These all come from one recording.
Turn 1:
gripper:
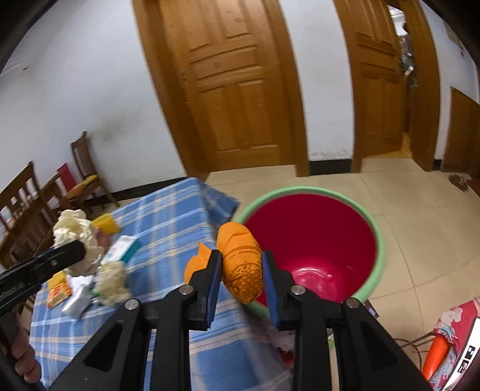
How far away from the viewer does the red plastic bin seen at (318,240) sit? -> Around 15.6 inches
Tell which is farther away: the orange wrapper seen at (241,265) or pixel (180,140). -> Pixel (180,140)
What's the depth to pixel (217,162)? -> Around 64.3 inches
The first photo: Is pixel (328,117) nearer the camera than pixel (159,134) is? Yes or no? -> Yes
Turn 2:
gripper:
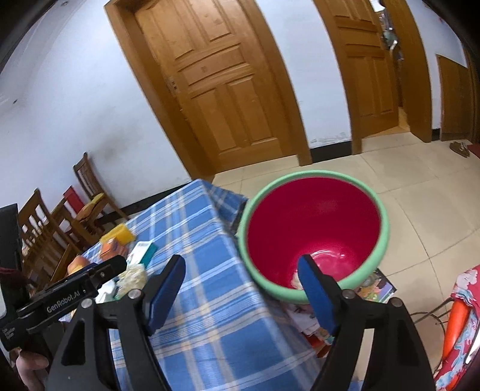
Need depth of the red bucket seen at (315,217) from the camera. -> Around 15.8 inches
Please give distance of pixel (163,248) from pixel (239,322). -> Around 8.4 inches
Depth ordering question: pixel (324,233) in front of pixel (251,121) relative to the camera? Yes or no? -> Yes
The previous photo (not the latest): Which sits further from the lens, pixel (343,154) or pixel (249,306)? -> Pixel (343,154)
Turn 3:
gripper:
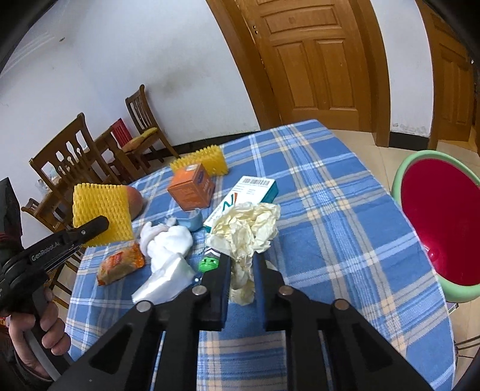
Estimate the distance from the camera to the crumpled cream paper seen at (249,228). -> Around 5.0 inches
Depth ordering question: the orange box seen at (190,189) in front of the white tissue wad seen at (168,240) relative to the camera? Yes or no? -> No
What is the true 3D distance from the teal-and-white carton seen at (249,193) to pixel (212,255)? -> Around 3.3 inches
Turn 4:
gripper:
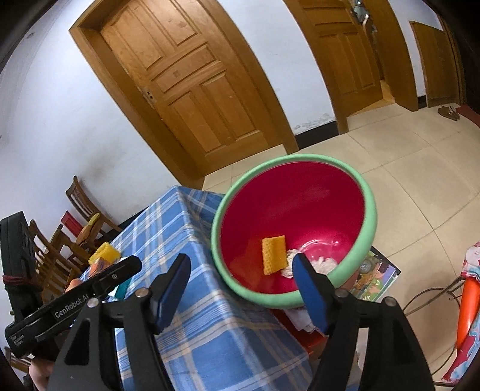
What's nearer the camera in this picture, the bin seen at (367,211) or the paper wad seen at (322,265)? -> The bin
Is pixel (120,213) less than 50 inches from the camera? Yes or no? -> No
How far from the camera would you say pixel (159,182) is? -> Around 58.4 inches
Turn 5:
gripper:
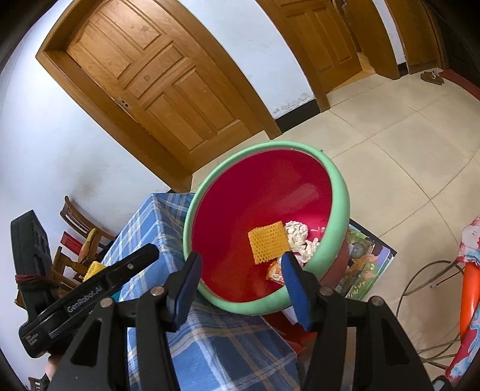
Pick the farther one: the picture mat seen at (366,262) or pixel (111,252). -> Pixel (111,252)
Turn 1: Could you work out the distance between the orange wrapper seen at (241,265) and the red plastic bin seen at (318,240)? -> Around 13.3 inches
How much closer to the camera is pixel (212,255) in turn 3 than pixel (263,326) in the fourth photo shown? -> 1.1 inches
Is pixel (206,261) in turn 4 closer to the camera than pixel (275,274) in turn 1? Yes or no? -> No
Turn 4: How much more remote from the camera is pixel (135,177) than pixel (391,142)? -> Around 22.1 inches
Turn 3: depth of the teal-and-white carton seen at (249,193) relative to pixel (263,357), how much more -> Around 4.2 inches
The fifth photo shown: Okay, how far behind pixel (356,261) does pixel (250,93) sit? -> Around 26.8 inches
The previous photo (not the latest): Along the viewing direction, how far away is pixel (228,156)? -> Around 62.1 inches
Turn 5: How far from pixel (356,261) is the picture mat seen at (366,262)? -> Around 1.0 inches
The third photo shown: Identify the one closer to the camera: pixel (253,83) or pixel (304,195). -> Pixel (304,195)
